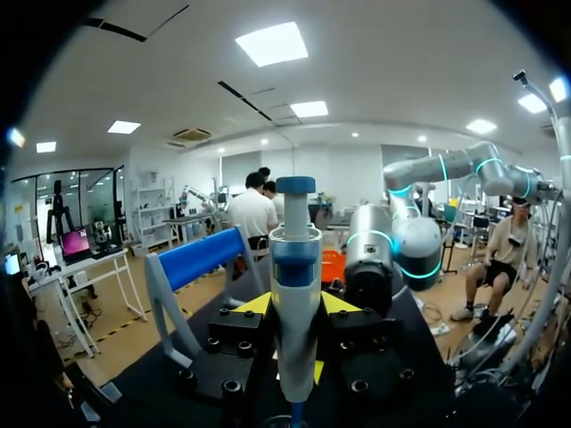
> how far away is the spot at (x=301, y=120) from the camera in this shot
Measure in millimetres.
about 3594 millimetres
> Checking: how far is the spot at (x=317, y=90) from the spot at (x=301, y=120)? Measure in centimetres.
about 134.5 centimetres
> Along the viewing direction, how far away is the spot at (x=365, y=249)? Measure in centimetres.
about 31.4 centimetres
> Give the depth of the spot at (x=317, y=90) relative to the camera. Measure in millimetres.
about 2281 millimetres
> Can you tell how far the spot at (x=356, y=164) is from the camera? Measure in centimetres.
about 512.8 centimetres
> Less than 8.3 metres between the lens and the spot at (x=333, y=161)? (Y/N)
Y
